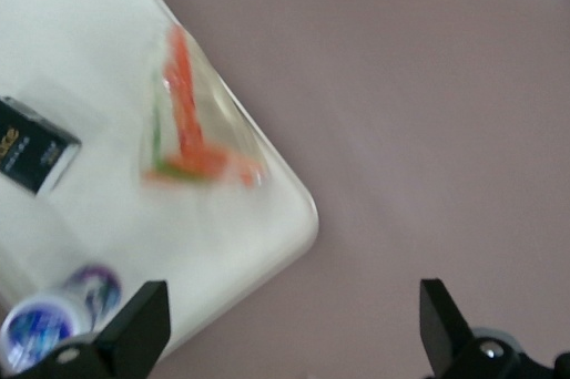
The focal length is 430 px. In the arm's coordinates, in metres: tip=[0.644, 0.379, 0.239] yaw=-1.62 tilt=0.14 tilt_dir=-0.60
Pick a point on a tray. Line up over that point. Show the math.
Tray: pixel (54, 16)
Spot straight below the gripper: (297, 191)
Offset right in the image ≈ -0.216 m
Offset up in the image ≈ 0.166 m
Image right, in the arm's axes = (cos(yaw), sin(yaw)) = (cos(-1.62), sin(-1.62)) = (-0.049, -0.999)
Image up, in the arm's axes = (-sin(yaw), cos(yaw)) = (0.999, -0.049)
Move = offset right × image right + offset up × image up = -0.216 × (-0.049, -0.999) + 0.166 × (0.999, -0.049) = (0.176, 0.208) m
Goal = tip + move = (0.644, 0.379) + (0.176, 0.208) = (0.820, 0.587) m
Distance to move = √(0.176² + 0.208²) = 0.272 m
Lined up already (within 0.02 m)? 0.272 ≥ 0.02, so no
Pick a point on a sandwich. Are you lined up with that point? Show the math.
Sandwich: pixel (192, 119)
Spot straight below the gripper: (297, 191)
Offset right in the image ≈ -0.093 m
Offset up in the image ≈ 0.070 m
Image right, in the arm's axes = (cos(yaw), sin(yaw)) = (cos(-1.62), sin(-1.62)) = (-0.049, -0.999)
Image up, in the arm's axes = (-sin(yaw), cos(yaw)) = (0.999, -0.049)
Move = offset right × image right + offset up × image up = -0.093 × (-0.049, -0.999) + 0.070 × (0.999, -0.049) = (0.074, 0.089) m
Goal = tip + move = (0.644, 0.379) + (0.074, 0.089) = (0.718, 0.468) m
Distance to move = √(0.074² + 0.089²) = 0.116 m
Lined up (within 0.02 m)? 0.116 ≥ 0.02, so no
